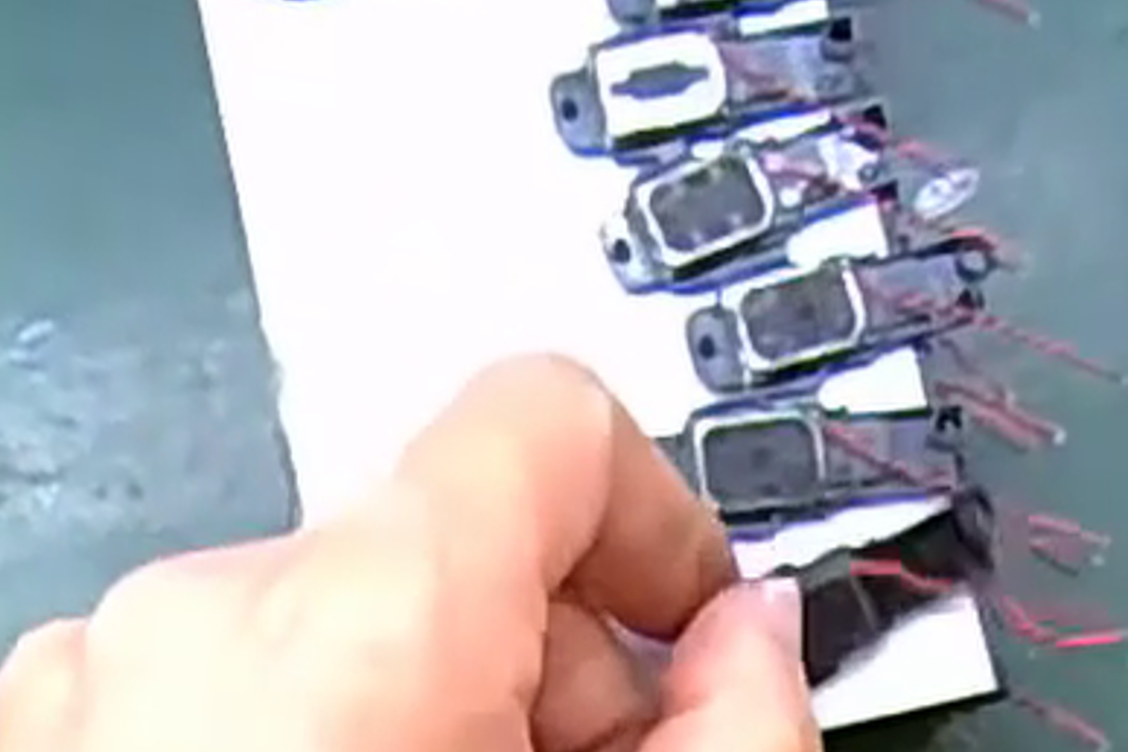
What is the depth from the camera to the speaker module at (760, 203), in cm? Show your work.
Edge pixels: (604, 247), (881, 154)
Physical span parallel to the image plane ≈ 3.8 cm
Apparent span = √((881 − 604)² + (247 − 154)²) = 292 px
Focal length ≈ 2100 px
Distance from the camera = focal length × physical span ÷ apparent span = 2100 × 3.8 ÷ 292 = 27.3 cm
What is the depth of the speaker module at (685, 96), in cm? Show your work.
Edge pixels: (549, 108), (855, 50)
Physical span parallel to the image plane ≈ 4.1 cm
Apparent span = √((855 − 549)² + (108 − 50)²) = 311 px
Distance from the camera = focal length × physical span ÷ apparent span = 2100 × 4.1 ÷ 311 = 27.7 cm
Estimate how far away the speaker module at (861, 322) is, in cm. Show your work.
Edge pixels: (688, 354), (1001, 263)
Physical span parallel to the image plane ≈ 4.2 cm
Apparent span = √((1001 − 688)² + (354 − 263)²) = 326 px
Distance from the camera = focal length × physical span ÷ apparent span = 2100 × 4.2 ÷ 326 = 27.1 cm
